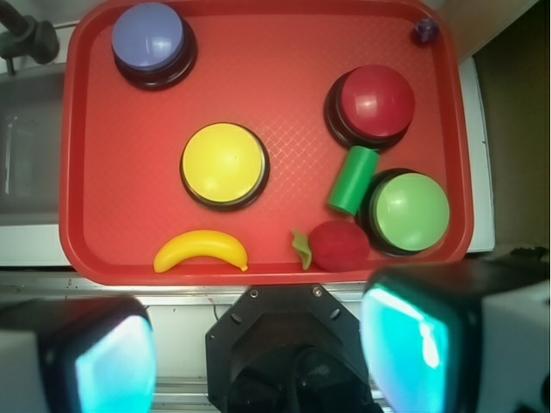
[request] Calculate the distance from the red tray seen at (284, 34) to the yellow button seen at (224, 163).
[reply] about 16.2 cm
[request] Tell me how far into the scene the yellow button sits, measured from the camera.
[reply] about 24.8 cm
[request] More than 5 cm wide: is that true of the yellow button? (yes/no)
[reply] yes
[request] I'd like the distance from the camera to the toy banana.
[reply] about 25.9 cm
